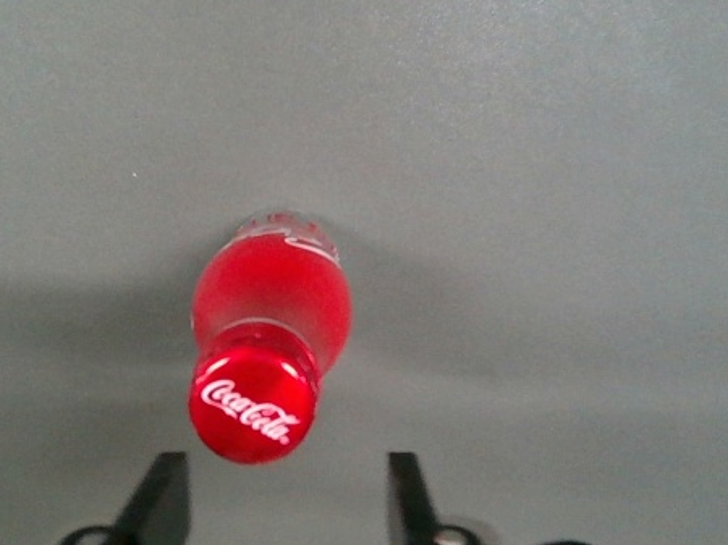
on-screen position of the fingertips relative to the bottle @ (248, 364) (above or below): Below.
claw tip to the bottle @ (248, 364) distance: 4.8 cm.
